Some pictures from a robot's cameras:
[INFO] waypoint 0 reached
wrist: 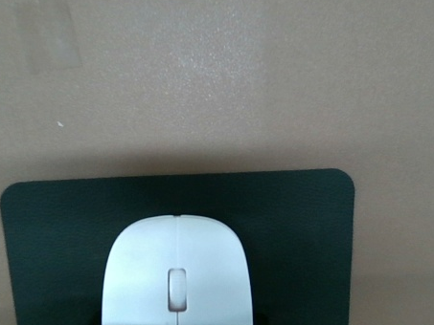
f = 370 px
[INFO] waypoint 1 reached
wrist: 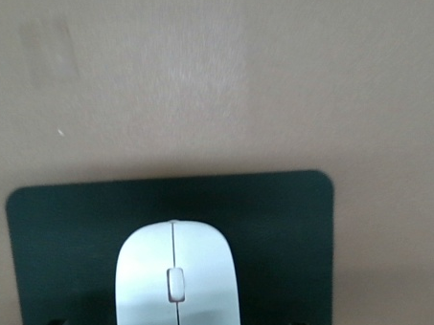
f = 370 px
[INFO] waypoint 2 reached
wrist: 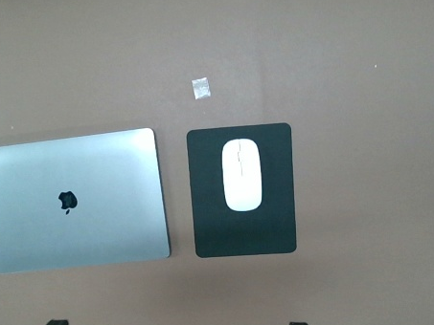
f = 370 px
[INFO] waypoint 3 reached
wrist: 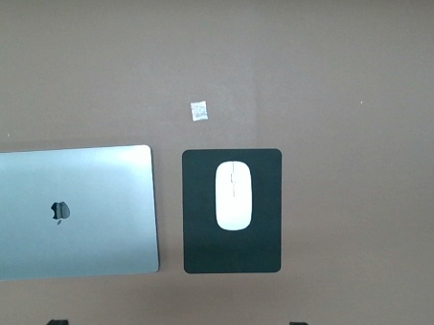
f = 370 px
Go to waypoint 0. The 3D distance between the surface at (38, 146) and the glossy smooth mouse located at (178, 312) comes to 9.5 cm.
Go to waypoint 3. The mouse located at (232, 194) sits 61.2 cm from the camera.
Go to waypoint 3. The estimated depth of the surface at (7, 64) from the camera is 59.7 cm.
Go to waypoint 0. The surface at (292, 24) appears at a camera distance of 16.6 cm.
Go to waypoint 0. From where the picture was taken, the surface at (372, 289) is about 18.3 cm away.
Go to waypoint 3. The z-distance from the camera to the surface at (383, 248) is 62.4 cm.
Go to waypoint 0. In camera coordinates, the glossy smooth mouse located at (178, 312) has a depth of 13.3 cm.
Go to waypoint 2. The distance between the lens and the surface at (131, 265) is 60.2 cm.
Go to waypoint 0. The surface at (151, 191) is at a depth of 16.6 cm.
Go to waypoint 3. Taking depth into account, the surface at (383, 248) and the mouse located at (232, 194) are 27.2 cm apart.
